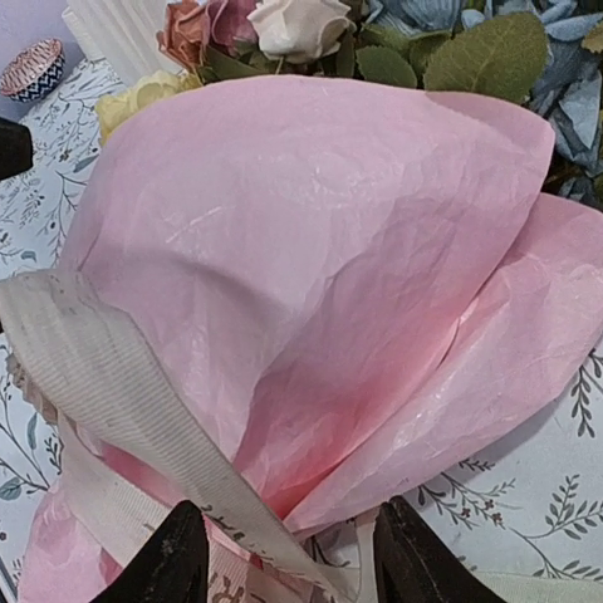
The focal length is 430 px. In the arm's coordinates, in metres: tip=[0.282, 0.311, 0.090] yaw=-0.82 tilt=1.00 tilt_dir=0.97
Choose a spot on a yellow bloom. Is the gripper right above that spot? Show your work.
Yellow bloom: at (113, 107)
Where the gripper would land: (315, 517)
Gap right in the picture ≈ -0.100 m
Gap up in the picture ≈ 0.205 m
Picture right, in the arm's axes = (cos(yaw), sin(yaw)) = (cos(-0.82), sin(-0.82)) = (0.682, -0.731)
Picture up, in the arm's axes = (-sin(yaw), cos(yaw)) = (0.731, 0.682)
Move = gap right × picture right + gap up × picture up = -0.100 × (0.682, -0.731) + 0.205 × (0.731, 0.682) = (0.082, 0.213) m
Goal = tip + move = (0.282, 0.311) + (0.082, 0.213) = (0.364, 0.524) m
Distance to move = √(0.082² + 0.213²) = 0.228 m
Lined up (within 0.02 m)? 0.228 ≥ 0.02, so no
